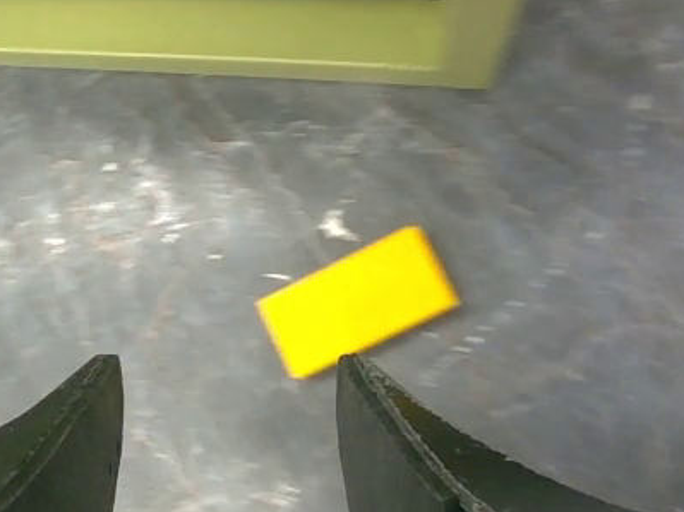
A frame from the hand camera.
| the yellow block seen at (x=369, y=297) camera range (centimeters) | 21 |
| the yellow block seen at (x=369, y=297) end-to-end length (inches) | 2 |
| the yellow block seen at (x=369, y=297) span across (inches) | 1 |
